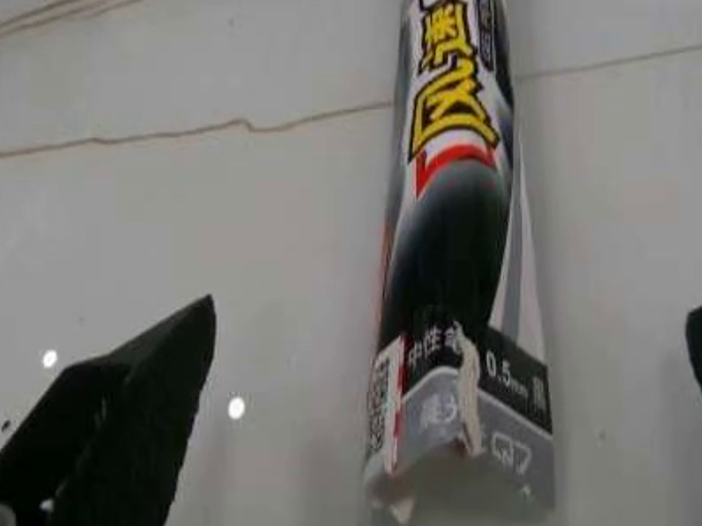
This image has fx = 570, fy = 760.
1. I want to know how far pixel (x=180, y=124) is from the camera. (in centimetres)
24 cm
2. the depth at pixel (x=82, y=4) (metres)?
0.33 m
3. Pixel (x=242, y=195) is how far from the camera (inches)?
8 in
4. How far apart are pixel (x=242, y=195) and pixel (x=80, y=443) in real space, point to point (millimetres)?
130 mm
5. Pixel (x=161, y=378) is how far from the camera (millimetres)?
98 mm
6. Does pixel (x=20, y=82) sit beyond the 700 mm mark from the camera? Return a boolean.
false
